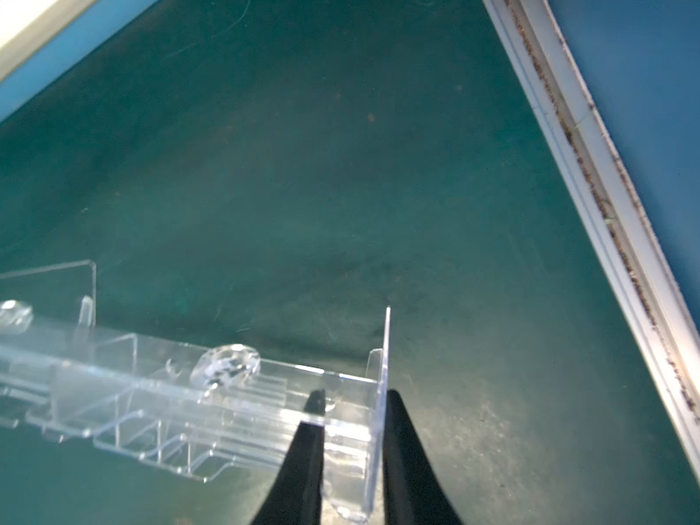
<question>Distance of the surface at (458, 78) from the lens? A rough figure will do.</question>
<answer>Approximately 15cm.</answer>
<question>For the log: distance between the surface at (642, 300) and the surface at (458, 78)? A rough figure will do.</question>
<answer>~14cm</answer>
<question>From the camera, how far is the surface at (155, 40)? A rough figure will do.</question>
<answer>Depth: 17cm.</answer>
